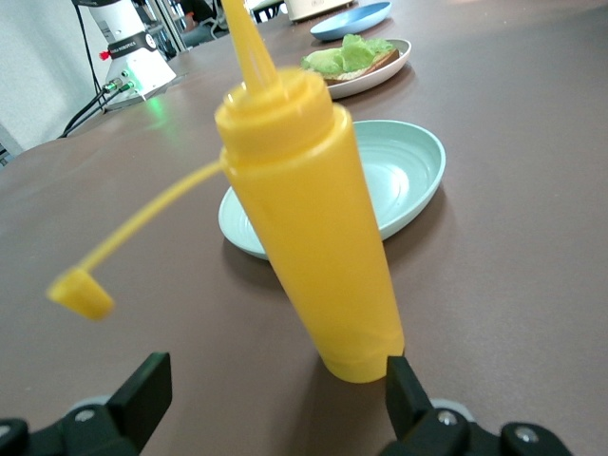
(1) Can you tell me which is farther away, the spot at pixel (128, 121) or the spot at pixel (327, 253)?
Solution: spot at pixel (128, 121)
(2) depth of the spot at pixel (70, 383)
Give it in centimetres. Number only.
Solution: 26.1
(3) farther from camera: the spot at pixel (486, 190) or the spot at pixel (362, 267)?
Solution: spot at pixel (486, 190)
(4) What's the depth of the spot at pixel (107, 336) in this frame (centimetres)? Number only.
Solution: 28.8
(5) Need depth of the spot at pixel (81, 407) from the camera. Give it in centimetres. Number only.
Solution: 10.8
